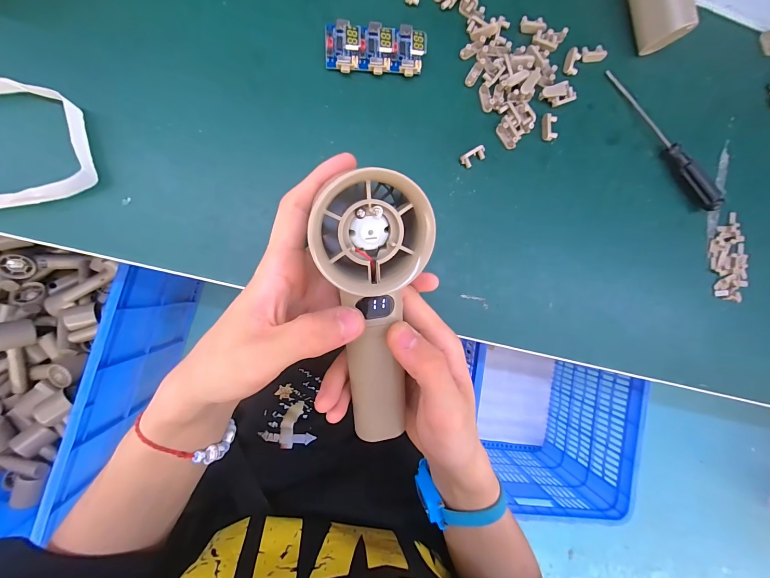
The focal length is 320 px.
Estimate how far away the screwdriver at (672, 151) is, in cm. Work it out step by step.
Opposite edges: (607, 70), (718, 209)
Real size across the view ≈ 13.5 cm
Size in pixels = sqrt((718 - 607)^2 + (209 - 70)^2) = 178 px
Distance = focal length * real size / size in pixels = 320 * 13.5 / 178 = 24.3 cm
